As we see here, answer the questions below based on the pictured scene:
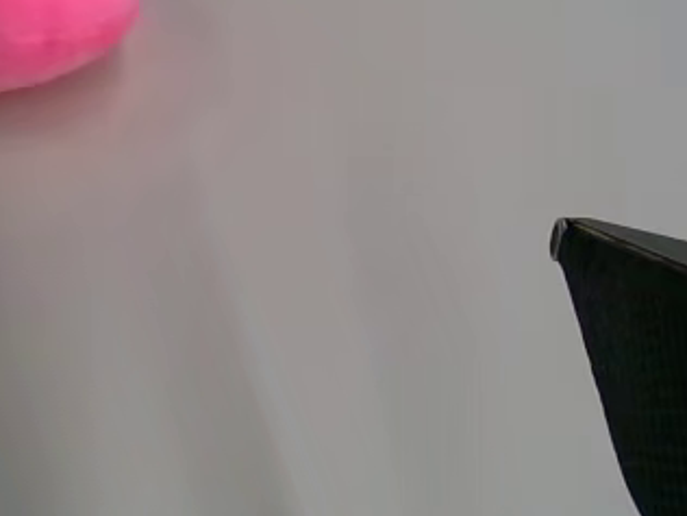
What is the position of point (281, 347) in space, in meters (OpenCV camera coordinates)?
(-0.016, 0.021, 0.211)

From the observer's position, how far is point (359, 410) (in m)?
0.204

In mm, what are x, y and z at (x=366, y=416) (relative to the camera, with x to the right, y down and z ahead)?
(4, 36, 203)

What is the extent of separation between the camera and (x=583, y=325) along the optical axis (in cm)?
10.2

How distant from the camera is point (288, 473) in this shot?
196 mm

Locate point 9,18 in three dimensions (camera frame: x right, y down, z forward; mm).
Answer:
(-78, -56, 189)

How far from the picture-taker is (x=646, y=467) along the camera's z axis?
0.290ft

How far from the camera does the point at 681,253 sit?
0.086 meters

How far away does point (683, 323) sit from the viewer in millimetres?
81

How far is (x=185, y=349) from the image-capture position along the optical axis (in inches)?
8.16

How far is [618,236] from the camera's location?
9.5 centimetres

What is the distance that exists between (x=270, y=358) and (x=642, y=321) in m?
0.131

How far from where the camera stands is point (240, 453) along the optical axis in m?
0.197
